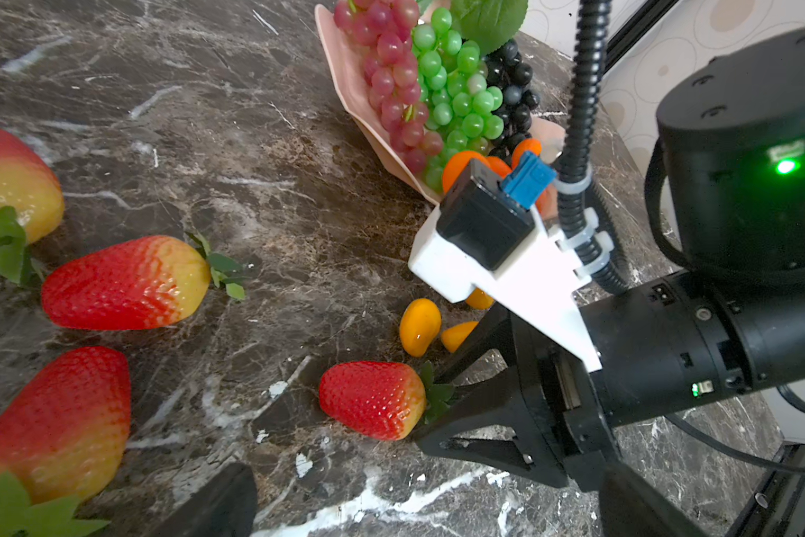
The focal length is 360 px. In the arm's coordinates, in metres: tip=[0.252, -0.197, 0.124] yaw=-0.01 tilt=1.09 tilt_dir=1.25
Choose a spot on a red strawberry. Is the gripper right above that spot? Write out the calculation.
Red strawberry: at (58, 435)
Spot straight below the gripper: (306, 499)
Gap right in the picture ≈ -0.096 m
Gap up in the picture ≈ 0.017 m
Picture right, in the arm's axes = (cos(yaw), sin(yaw)) = (cos(-0.01), sin(-0.01)) = (1.000, -0.010)
Picture up, in the arm's axes = (-sin(yaw), cos(yaw)) = (0.010, 1.000)
Move = gap right × picture right + gap up × picture up = -0.096 × (1.000, -0.010) + 0.017 × (0.010, 1.000) = (-0.096, 0.018) m
New position = tip + move = (0.252, -0.197) + (-0.096, 0.018) = (0.156, -0.179) m
Length of the move = √((-0.096)² + 0.018²) = 0.098 m
Lined up (within 0.02 m)? 0.098 ≥ 0.02, so no
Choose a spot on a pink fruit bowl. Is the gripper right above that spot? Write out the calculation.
Pink fruit bowl: at (348, 87)
Spot straight below the gripper: (306, 499)
Gap right in the picture ≈ -0.023 m (measured in the arm's xy plane; from this camera angle, the point appears right of the landing spot)
Gap up in the picture ≈ 0.242 m
Picture right, in the arm's axes = (cos(yaw), sin(yaw)) = (cos(-0.01), sin(-0.01)) = (1.000, -0.010)
Picture up, in the arm's axes = (-sin(yaw), cos(yaw)) = (0.010, 1.000)
Move = gap right × picture right + gap up × picture up = -0.023 × (1.000, -0.010) + 0.242 × (0.010, 1.000) = (-0.021, 0.242) m
New position = tip + move = (0.252, -0.197) + (-0.021, 0.242) = (0.231, 0.045) m
Length of the move = √((-0.021)² + 0.242²) = 0.243 m
Lined up (within 0.02 m)? 0.243 ≥ 0.02, so no
